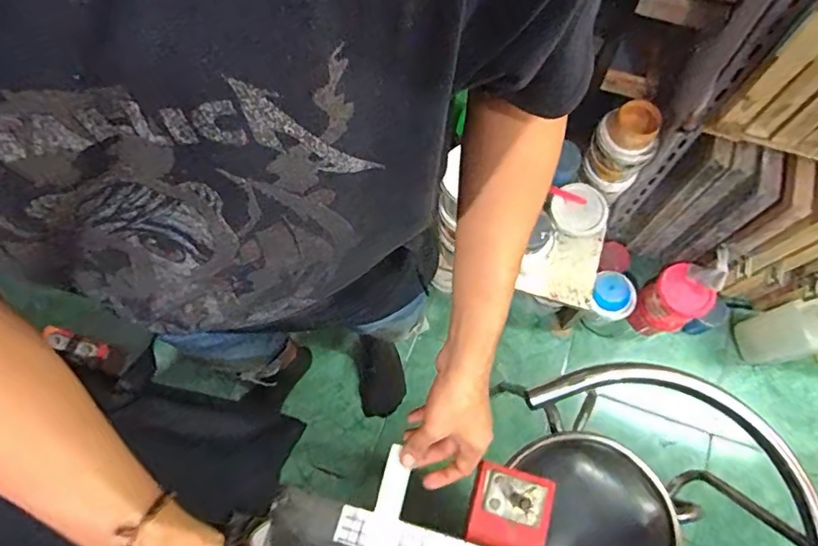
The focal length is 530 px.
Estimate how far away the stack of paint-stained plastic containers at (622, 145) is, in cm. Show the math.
Edge pixels: (652, 103), (591, 185)
Real span ≈ 22.9 cm
Span in the image = √((652 − 591)² + (185 − 103)²) = 102 px
Depth = focal length × real span ÷ span in the image = 530 × 22.9 ÷ 102 = 119.0 cm
